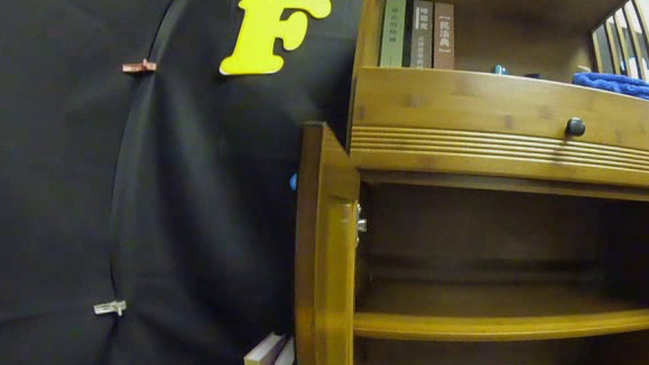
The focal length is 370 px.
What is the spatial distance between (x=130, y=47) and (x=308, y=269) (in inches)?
40.56

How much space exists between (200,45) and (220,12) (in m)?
0.14

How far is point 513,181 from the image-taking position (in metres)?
0.40

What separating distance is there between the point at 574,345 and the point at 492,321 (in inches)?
18.36

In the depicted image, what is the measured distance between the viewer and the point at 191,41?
0.95 m

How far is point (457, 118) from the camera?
1.370 ft

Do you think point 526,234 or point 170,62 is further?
point 170,62

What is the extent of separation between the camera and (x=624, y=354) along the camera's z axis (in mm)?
455

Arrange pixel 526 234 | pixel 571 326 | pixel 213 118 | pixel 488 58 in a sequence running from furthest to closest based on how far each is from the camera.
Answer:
1. pixel 213 118
2. pixel 488 58
3. pixel 526 234
4. pixel 571 326

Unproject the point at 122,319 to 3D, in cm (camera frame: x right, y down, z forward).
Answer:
(-58.5, 39.8, 81.5)

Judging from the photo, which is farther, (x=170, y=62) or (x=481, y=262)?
(x=170, y=62)

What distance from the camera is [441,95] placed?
427 millimetres

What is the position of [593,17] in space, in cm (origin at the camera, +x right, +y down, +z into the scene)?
(66.1, -53.0, 65.2)

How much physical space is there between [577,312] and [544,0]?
32.17 inches

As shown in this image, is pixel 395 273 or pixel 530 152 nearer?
pixel 530 152

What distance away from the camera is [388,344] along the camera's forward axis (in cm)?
74.6

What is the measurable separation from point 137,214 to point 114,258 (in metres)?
0.15

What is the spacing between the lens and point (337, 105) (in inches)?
34.83

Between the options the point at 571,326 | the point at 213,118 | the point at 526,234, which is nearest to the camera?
the point at 571,326

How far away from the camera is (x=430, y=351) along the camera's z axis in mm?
719

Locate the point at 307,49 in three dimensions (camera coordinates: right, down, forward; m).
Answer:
(-0.061, -0.409, 0.920)

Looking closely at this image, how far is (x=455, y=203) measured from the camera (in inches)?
28.56

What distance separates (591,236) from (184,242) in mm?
1011
